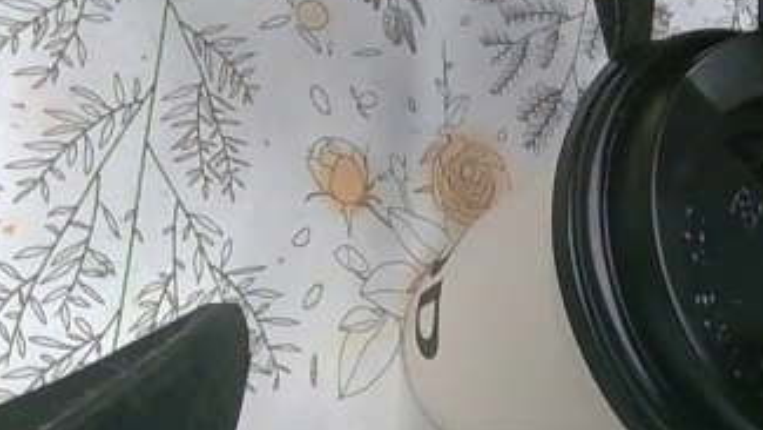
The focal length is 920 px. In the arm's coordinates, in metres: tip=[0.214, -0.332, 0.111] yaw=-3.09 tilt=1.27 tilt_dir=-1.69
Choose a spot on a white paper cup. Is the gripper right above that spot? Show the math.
White paper cup: pixel (496, 367)
Going straight down, the gripper lands at: (324, 407)
Error right in the image ≈ 0.020 m
Error up in the image ≈ 0.003 m
Image right, in the arm's axes = (cos(yaw), sin(yaw)) = (cos(-3.09), sin(-3.09)) = (-0.999, -0.052)
Image up, in the arm's axes = (-sin(yaw), cos(yaw)) = (0.052, -0.999)
Move = error right * image right + error up * image up = 0.020 * (-0.999, -0.052) + 0.003 * (0.052, -0.999) = (-0.020, -0.004) m
New position = tip + move = (0.214, -0.332) + (-0.020, -0.004) = (0.194, -0.336) m
Distance to move = sqrt((-0.020)^2 + (-0.004)^2) = 0.02040 m
Lined up (within 0.02 m)? 0.02040 >= 0.02, so no
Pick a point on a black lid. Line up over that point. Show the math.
Black lid: pixel (731, 196)
Going straight down, the gripper lands at: (324, 407)
Error right in the image ≈ 0.028 m
Error up in the image ≈ 0.021 m
Image right, in the arm's axes = (cos(yaw), sin(yaw)) = (cos(-3.09), sin(-3.09)) = (-0.999, -0.052)
Image up, in the arm's axes = (-sin(yaw), cos(yaw)) = (0.052, -0.999)
Move = error right * image right + error up * image up = 0.028 * (-0.999, -0.052) + 0.021 * (0.052, -0.999) = (-0.027, -0.022) m
New position = tip + move = (0.214, -0.332) + (-0.027, -0.022) = (0.187, -0.354) m
Distance to move = sqrt((-0.027)^2 + (-0.022)^2) = 0.035 m
Lined up before the move (within 0.02 m)? 0.035 >= 0.02, so no
